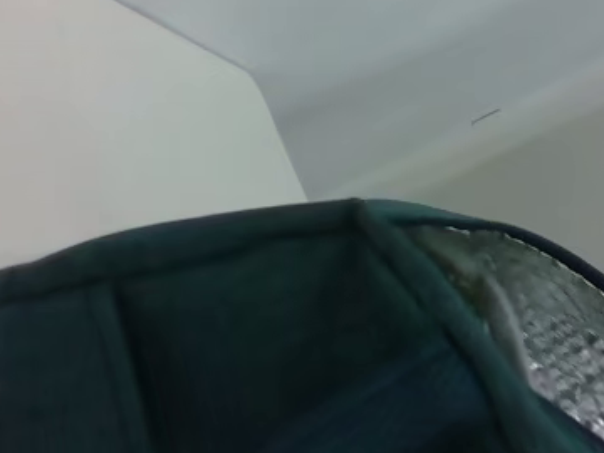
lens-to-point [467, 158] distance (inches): 57.1
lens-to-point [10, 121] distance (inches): 18.1
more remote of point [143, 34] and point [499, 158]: point [499, 158]
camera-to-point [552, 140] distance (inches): 58.7
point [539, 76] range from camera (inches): 46.4
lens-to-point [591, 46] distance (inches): 44.9
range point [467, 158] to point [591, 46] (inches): 13.4
